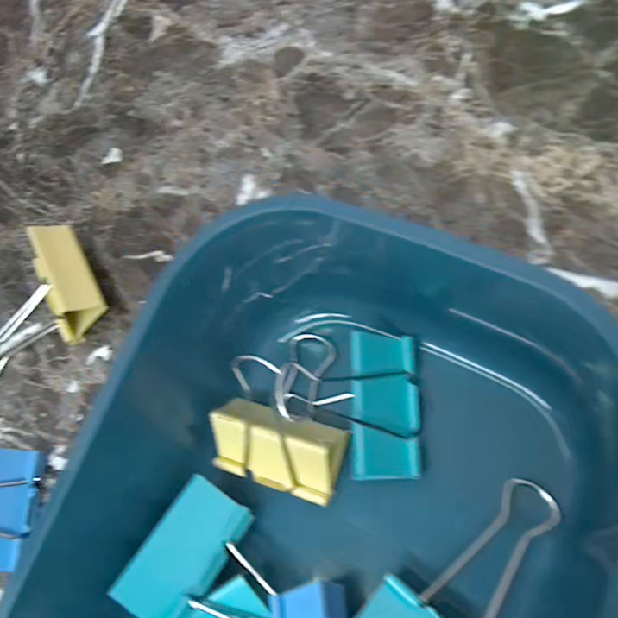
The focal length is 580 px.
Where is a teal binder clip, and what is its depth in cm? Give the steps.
Position in the image: (175, 564)
Endpoints: (150, 534), (214, 579)
Size in pixels = sqrt((214 - 150)**2 + (579 - 534)**2) = 78 px
True size ~ 2.8 cm
Depth = focal length * true size / size in pixels = 580 * 2.8 / 78 = 20.8 cm
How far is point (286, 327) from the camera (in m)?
0.246
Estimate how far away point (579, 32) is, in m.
0.246
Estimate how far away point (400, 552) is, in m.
0.217
